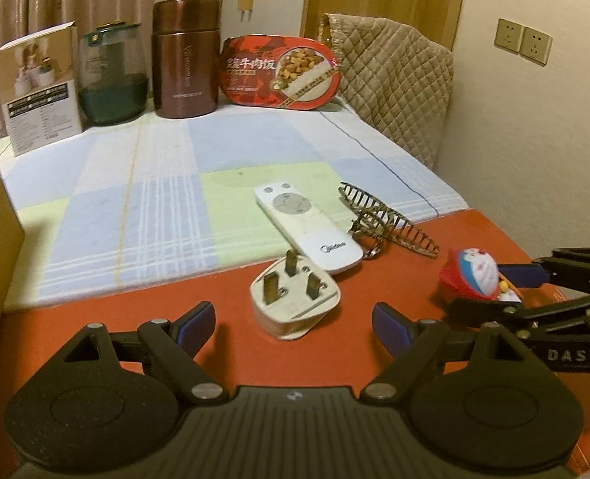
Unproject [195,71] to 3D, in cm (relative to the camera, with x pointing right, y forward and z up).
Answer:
(-15.1, 37.9, 25.3)

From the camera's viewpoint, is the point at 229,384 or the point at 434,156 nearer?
the point at 229,384

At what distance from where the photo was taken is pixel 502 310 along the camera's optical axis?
0.137 metres

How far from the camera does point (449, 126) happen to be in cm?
78.4

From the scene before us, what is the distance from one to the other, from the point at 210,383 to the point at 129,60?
1.579 ft

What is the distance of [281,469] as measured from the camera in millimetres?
40

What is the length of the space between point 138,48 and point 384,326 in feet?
1.630

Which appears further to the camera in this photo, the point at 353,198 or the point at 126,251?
the point at 353,198

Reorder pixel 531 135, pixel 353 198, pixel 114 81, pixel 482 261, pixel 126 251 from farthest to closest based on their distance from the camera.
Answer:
1. pixel 531 135
2. pixel 114 81
3. pixel 353 198
4. pixel 126 251
5. pixel 482 261

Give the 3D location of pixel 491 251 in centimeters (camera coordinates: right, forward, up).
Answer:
(20.1, 25.6, -1.3)

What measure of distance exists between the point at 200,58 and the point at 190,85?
1.78 inches

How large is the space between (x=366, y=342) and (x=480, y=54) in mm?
869

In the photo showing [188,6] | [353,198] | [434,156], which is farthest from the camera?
[434,156]

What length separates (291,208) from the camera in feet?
0.793

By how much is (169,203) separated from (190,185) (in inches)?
1.31

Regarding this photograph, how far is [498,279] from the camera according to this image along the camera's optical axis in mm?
172

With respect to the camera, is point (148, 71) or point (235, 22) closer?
point (148, 71)

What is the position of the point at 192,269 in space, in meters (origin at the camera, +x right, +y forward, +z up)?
(-0.073, 0.202, -0.021)

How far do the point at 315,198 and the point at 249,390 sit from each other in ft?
0.779

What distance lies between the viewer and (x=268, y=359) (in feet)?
0.528

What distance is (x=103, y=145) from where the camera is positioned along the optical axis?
33.3 centimetres

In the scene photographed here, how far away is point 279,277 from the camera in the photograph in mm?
182

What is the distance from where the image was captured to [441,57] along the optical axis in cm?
60.1
